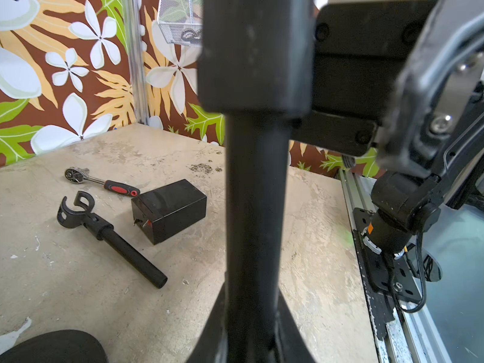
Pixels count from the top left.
is the small black box at (169, 210) on the left or right of the robot's hand in this shot?
=> left
which way do i move the gripper sideways to line up with the spare clip pole at (110, 239)?
=> left
